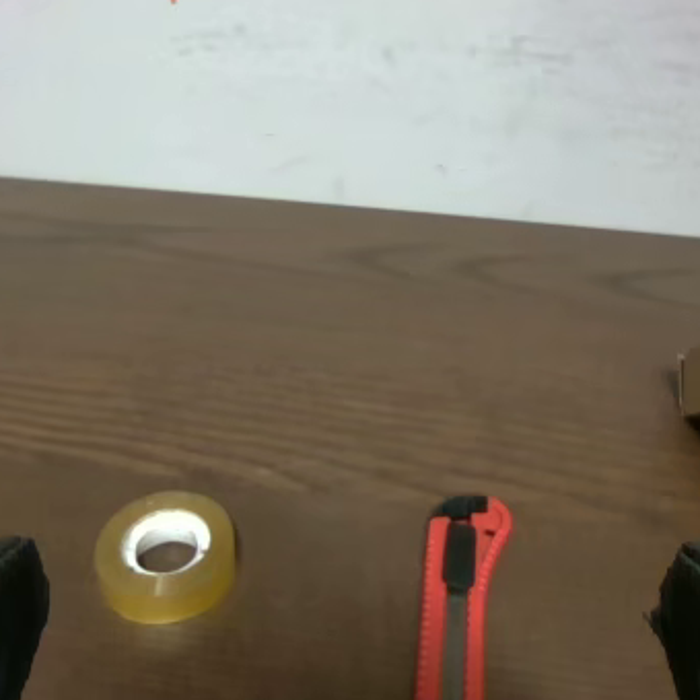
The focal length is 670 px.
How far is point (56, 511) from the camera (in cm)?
31.1
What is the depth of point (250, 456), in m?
0.346
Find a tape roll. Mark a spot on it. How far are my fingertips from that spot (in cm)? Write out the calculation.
Where the fingertips would meet: at (342, 577), depth: about 9.5 cm
Tape roll: at (171, 515), depth: about 29.0 cm
Ahead = object depth - fingertip depth = 29.0 - 9.5 = 19.5 cm
Right of the fingertips: about -7.6 cm
Down from the fingertips: about 4.2 cm
Distance = sqrt(ahead^2 + right^2 + down^2) = sqrt(19.5^2 + (-7.6)^2 + 4.2^2) = 21.3 cm
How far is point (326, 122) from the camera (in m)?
0.574
